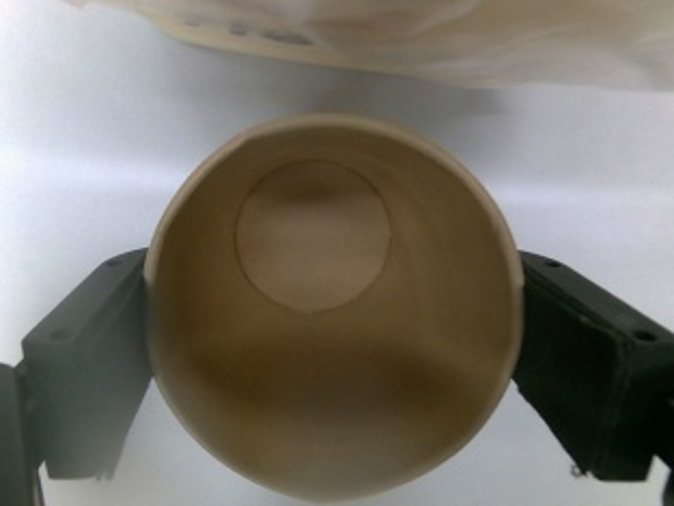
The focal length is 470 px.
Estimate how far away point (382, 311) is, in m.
0.14
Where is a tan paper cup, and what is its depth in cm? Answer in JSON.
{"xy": [334, 265], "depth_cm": 16.2}
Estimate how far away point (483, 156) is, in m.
0.18
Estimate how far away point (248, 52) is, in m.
0.17
